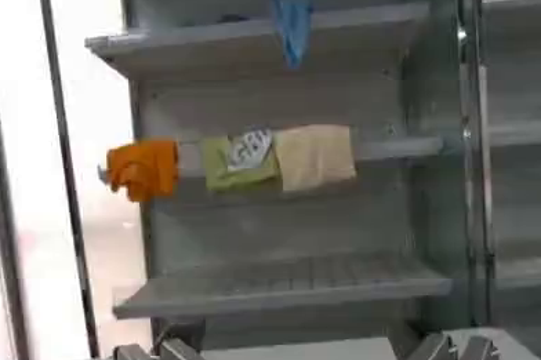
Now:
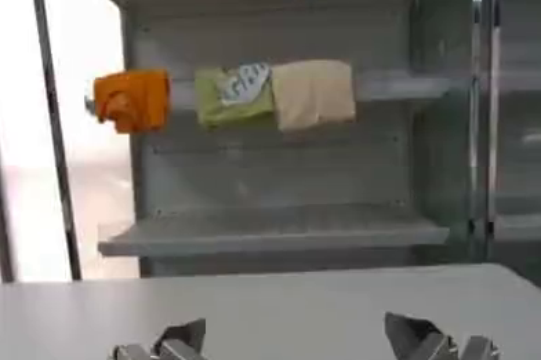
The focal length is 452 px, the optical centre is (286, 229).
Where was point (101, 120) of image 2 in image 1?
[114, 189]
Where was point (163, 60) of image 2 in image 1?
[171, 126]
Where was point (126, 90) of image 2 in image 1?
[138, 160]
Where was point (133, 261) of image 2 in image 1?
[145, 321]
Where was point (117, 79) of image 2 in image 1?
[130, 150]
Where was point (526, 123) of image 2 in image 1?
[518, 172]
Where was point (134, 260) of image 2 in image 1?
[146, 320]
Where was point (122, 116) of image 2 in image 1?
[134, 184]
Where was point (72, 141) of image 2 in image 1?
[83, 203]
